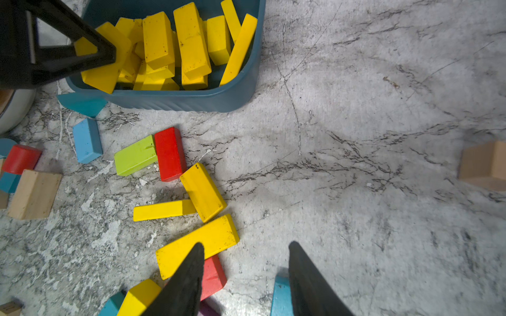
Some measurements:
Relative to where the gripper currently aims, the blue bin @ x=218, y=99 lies 2.9 centimeters left and 5.4 centimeters up.
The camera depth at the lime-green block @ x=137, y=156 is 23.0 centimeters.
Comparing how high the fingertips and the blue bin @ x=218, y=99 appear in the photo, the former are lower.
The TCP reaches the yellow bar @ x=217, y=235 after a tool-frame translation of 3.2 centimeters left, 6.9 centimeters down and 7.0 centimeters forward.
